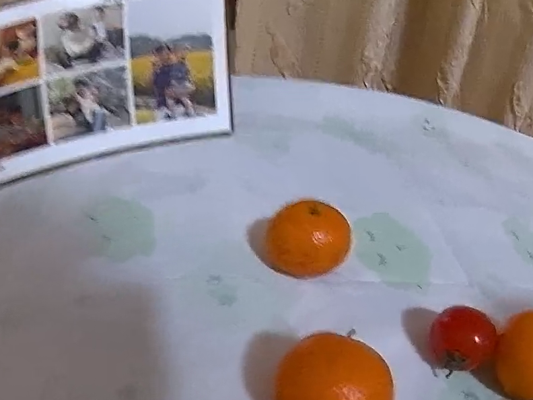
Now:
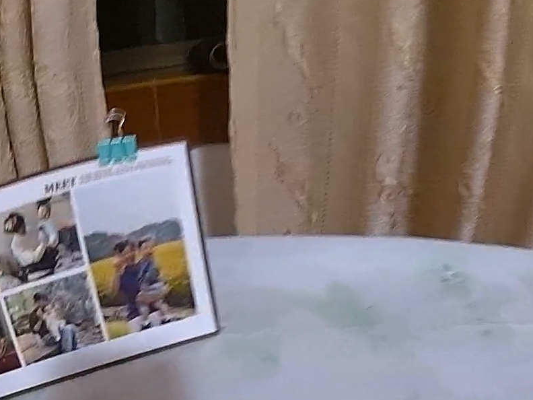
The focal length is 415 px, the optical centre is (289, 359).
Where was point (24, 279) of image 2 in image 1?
[69, 67]
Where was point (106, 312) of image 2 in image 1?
[137, 101]
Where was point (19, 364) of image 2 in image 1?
[46, 142]
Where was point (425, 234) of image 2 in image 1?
hidden
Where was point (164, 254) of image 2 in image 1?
[195, 60]
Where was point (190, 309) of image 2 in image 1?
[211, 108]
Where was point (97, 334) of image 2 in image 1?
[126, 119]
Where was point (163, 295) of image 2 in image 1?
[189, 92]
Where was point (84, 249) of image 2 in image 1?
[127, 47]
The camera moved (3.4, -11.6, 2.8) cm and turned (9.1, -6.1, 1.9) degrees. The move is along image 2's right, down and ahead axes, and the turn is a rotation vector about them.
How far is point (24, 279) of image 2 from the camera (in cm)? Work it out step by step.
In image 1: (69, 67)
Lens distortion: too large to triangulate
Estimated depth: about 23.0 cm
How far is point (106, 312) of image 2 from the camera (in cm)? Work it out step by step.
In image 1: (137, 101)
Lens distortion: too large to triangulate
Estimated depth: about 26.4 cm
